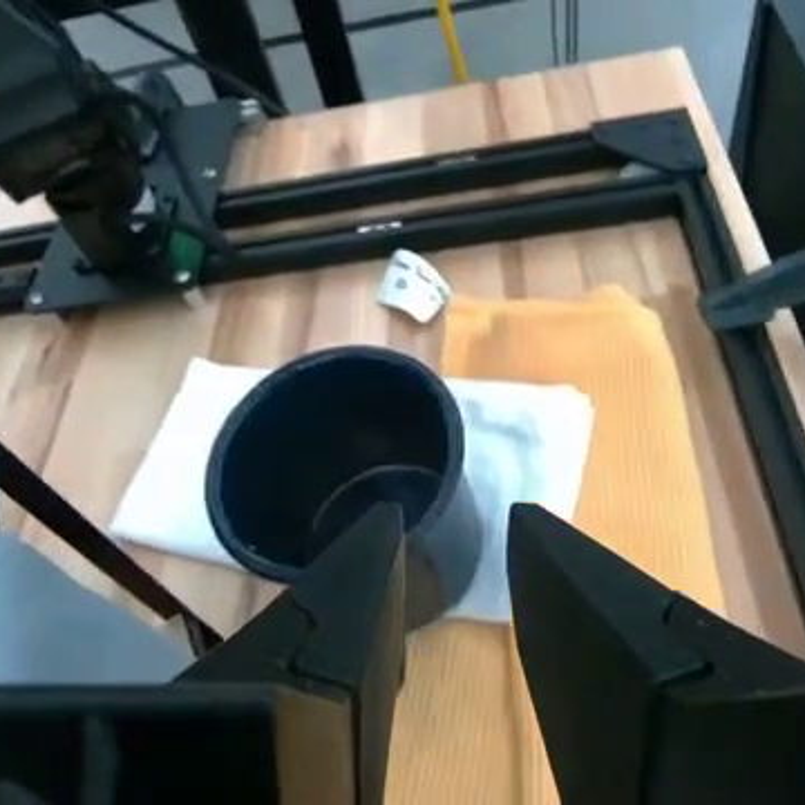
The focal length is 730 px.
If x increases rightward in the image, is the image x of the black frame rail at 649,141 minus the image x of the black cup at 341,437 positive or negative? positive
Looking at a see-through print of this image from behind, is the black frame rail at 649,141 to the left or right of the black cup at 341,437? left
If you pan a magnifier downward starting at the photo's top edge, which of the black frame rail at 649,141 or the black cup at 341,437 does it pass over first? the black frame rail
